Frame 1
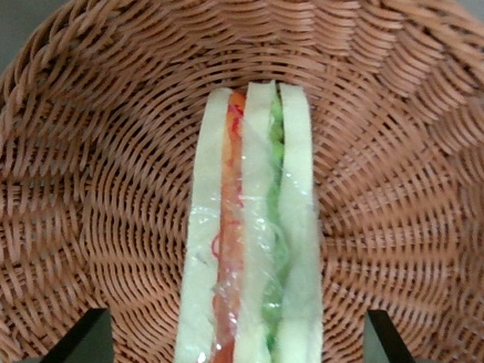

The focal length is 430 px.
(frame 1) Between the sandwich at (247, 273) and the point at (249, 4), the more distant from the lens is the point at (249, 4).
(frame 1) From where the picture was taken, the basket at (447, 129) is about 198 millimetres away.
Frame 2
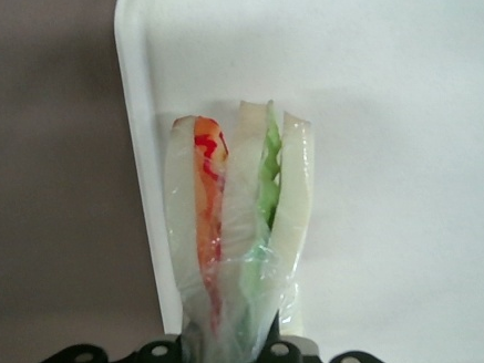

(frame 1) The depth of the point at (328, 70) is 213 millimetres.
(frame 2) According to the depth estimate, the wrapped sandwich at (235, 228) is 134 millimetres from the camera.
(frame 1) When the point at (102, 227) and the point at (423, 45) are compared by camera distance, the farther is the point at (102, 227).
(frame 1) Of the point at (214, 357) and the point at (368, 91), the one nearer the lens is the point at (214, 357).
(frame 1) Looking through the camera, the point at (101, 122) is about 239 millimetres away.
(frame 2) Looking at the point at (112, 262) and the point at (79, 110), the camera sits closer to the point at (79, 110).
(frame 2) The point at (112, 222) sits 232 millimetres from the camera.
